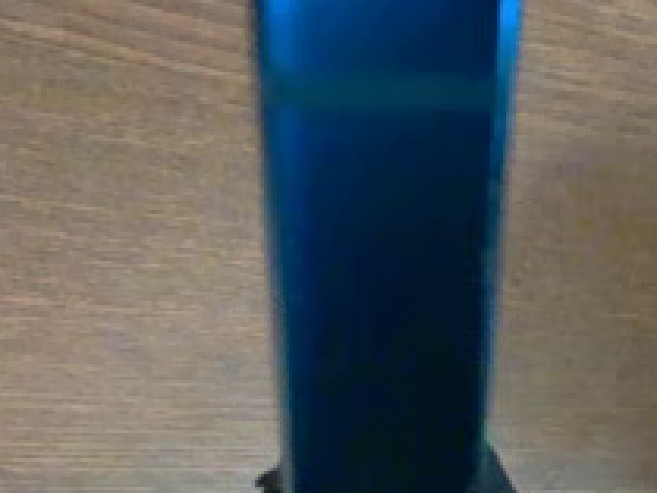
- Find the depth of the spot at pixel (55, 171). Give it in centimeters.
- Approximately 30.8 centimeters
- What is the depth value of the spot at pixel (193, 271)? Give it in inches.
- Approximately 12.9 inches
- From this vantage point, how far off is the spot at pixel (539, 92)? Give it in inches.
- Approximately 13.7 inches
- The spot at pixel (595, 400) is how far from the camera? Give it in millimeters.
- Approximately 382 millimeters
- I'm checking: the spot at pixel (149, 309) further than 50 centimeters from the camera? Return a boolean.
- False
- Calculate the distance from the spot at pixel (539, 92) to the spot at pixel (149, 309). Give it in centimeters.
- Approximately 14.8 centimeters
